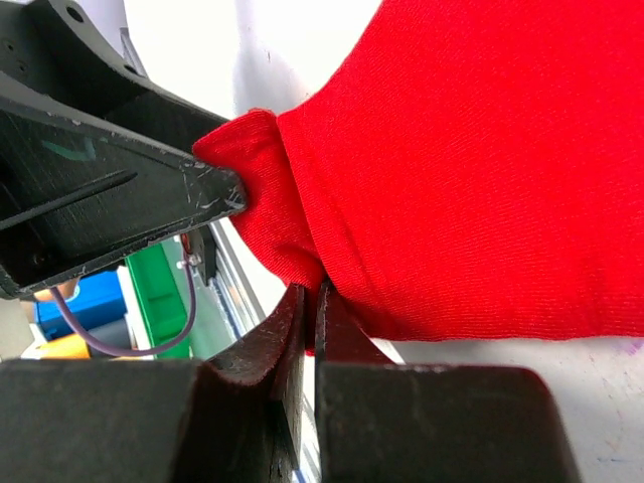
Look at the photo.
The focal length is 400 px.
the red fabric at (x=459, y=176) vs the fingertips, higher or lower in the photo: higher
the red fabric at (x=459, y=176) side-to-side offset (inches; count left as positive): -1.3
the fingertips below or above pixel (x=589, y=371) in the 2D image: above
